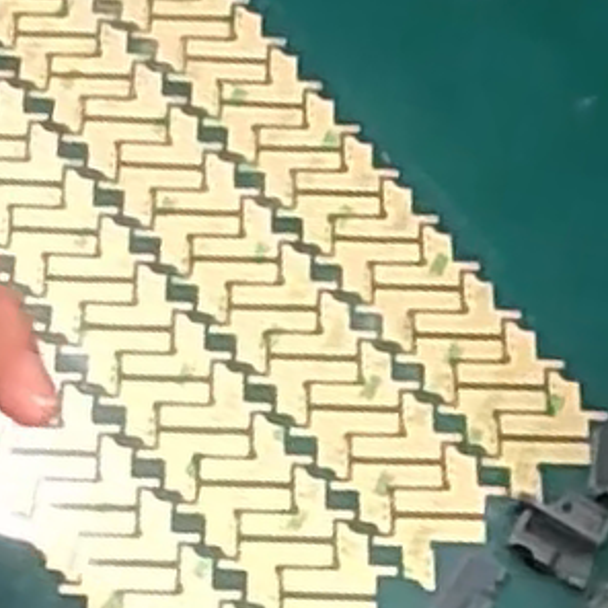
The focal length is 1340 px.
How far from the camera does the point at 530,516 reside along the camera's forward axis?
0.319m

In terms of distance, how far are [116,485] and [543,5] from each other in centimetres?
18.9

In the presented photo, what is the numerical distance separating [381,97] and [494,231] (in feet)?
0.162

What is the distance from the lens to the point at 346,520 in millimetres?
323

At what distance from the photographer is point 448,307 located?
349mm

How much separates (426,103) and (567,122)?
1.54 inches

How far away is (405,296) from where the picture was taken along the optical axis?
349mm

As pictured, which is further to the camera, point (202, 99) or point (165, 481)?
point (202, 99)

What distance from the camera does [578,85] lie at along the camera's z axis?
1.245 ft

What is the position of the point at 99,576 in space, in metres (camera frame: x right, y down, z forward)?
(-0.048, 0.064, 0.311)

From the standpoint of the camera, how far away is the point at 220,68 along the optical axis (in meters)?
0.371

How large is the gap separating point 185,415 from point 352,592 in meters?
0.059

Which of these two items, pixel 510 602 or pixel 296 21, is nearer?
pixel 510 602

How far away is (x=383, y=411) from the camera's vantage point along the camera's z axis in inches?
13.22

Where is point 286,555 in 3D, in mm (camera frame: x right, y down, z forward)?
(-4, 60, 318)

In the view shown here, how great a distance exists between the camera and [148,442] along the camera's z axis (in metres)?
0.327

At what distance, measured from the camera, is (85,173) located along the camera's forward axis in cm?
35.4

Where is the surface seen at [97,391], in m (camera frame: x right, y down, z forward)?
(-0.051, 0.022, 0.330)

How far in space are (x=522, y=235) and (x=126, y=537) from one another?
0.131 meters

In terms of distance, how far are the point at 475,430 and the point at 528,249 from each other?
0.173ft

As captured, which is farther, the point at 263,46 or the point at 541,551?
the point at 263,46
